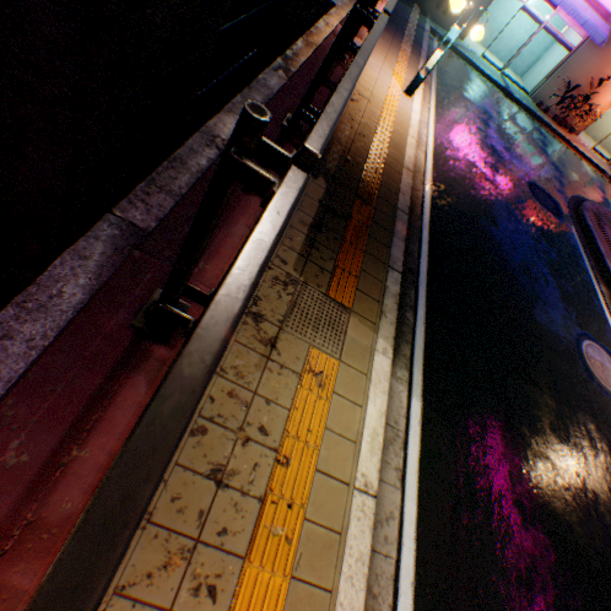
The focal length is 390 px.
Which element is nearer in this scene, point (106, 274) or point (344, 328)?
point (106, 274)

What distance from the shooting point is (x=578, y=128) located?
17919 mm

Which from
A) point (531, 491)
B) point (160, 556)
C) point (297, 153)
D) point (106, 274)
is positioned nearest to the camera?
point (297, 153)

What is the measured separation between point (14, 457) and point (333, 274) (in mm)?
3337

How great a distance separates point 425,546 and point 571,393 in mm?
4031

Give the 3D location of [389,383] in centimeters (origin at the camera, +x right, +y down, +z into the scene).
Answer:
(92, 83, 430)

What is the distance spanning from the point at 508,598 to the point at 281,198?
14.4 ft

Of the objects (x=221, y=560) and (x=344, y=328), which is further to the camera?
(x=344, y=328)

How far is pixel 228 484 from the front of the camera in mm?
2860

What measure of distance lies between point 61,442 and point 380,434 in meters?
2.68

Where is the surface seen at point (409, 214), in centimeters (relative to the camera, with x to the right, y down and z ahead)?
(176, -157, 644)

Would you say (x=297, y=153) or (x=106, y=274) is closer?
(x=297, y=153)

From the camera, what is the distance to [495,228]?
7919mm

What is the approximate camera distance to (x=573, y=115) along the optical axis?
57.7 feet

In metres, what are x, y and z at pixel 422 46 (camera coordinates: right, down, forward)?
(4.01, -8.90, 12.52)

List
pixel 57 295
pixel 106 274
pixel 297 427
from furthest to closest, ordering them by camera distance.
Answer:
pixel 297 427 → pixel 106 274 → pixel 57 295

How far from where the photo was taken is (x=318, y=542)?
295 centimetres

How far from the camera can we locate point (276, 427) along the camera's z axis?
10.6ft

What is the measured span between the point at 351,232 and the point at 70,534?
4244mm

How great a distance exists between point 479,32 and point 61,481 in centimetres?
990

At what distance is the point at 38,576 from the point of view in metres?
1.46

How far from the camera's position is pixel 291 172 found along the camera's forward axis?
3.82ft

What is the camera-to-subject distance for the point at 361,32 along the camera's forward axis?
6.48m
